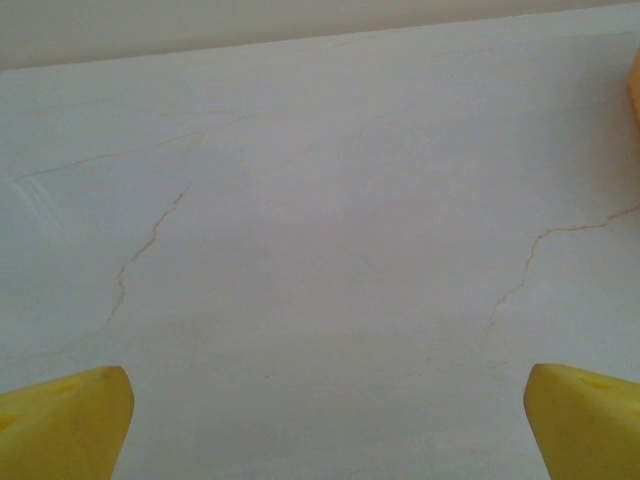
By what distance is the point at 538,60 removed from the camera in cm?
33.7

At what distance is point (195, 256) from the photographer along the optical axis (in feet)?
0.698

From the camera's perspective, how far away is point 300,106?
1.014 feet

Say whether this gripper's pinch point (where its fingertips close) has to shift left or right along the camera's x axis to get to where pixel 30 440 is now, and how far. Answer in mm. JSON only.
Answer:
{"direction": "left", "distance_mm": 49}

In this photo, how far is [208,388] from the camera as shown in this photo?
16.4cm

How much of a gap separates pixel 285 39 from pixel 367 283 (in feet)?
1.044

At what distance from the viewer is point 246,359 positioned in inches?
6.75

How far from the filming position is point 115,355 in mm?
176

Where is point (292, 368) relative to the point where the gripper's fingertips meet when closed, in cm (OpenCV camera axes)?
(-1.4, 2.0, 7.4)

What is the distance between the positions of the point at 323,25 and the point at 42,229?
1.047 ft

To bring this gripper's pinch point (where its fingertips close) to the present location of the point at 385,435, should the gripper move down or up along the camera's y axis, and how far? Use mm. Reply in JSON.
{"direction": "down", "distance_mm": 39}

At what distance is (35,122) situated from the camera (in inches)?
12.50

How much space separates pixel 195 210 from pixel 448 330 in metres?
0.157

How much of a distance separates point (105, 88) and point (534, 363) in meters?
0.385

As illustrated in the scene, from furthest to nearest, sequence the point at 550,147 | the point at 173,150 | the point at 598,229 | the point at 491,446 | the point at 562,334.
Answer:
1. the point at 173,150
2. the point at 550,147
3. the point at 598,229
4. the point at 562,334
5. the point at 491,446

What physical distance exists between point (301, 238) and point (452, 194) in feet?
0.308

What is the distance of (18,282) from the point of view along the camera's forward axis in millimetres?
208

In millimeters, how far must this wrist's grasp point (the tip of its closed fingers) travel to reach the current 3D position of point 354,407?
71

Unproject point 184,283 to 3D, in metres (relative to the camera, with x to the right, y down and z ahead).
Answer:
(-0.070, 0.023, 0.201)

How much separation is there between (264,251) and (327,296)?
0.045 m

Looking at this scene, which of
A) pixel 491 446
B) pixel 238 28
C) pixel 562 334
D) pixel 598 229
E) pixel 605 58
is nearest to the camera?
pixel 491 446

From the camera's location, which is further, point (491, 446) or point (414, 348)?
point (414, 348)

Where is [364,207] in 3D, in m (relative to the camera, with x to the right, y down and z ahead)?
(0.026, -0.019, 0.230)

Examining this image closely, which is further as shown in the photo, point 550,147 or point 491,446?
point 550,147

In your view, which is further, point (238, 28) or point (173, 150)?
point (238, 28)

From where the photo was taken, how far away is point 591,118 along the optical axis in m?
0.276

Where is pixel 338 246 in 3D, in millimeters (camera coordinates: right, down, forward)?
(10, 4, 211)
